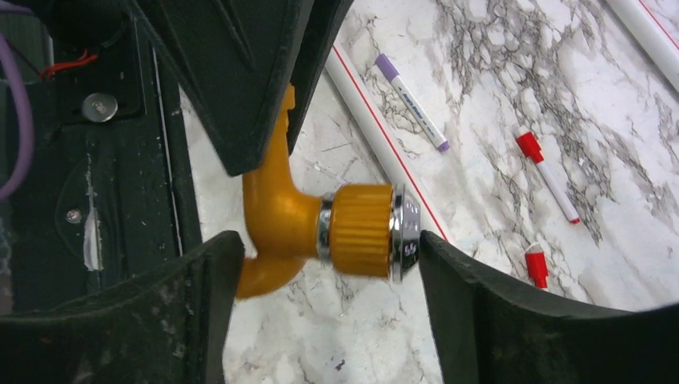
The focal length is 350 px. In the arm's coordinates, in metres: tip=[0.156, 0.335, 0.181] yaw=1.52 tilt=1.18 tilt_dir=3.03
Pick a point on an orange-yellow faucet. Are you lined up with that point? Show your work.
Orange-yellow faucet: pixel (352, 227)
Going straight down, the gripper lands at: (329, 237)
Error right in the image ≈ 0.005 m
Error up in the image ≈ -0.002 m
Image right, in the arm's axes = (cos(yaw), sin(yaw)) = (cos(1.52), sin(1.52)) = (0.051, 0.999)
Image up, in the arm's axes = (-sin(yaw), cos(yaw)) = (-0.999, 0.051)
Move = error right × image right + error up × image up = 0.005 × (0.051, 0.999) + (-0.002) × (-0.999, 0.051) = (0.002, 0.005) m
Goal = tip + move = (0.156, 0.335) + (0.002, 0.005) = (0.158, 0.340) m
Length of the move = √(0.002² + 0.005²) = 0.005 m
Lined up (within 0.02 m)? 0.005 < 0.02, so yes
